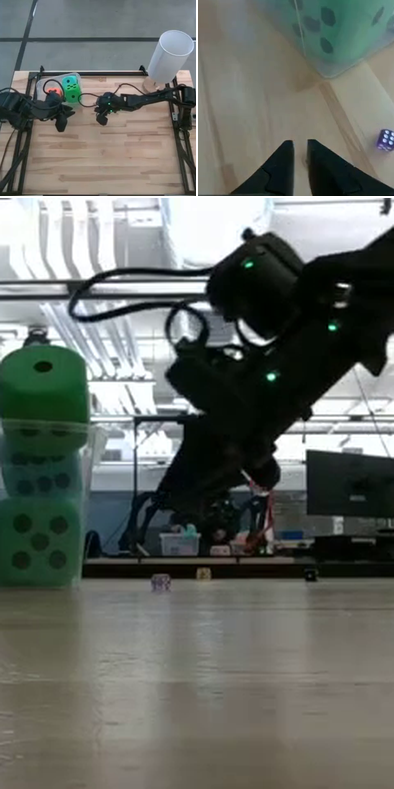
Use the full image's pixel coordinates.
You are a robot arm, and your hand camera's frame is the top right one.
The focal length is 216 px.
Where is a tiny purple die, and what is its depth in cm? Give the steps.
Location: (387, 140)
Endpoints: (383, 150), (391, 130)
Apparent size = √((391 − 383)² + (150 − 130)²) = 22 px
Physical size ≈ 1.7 cm
Distance from the camera = focal length × physical size ÷ apparent size = 216 × 1.7 ÷ 22 = 16.7 cm
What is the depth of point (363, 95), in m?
0.20
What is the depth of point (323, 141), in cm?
18.6
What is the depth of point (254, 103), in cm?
21.2
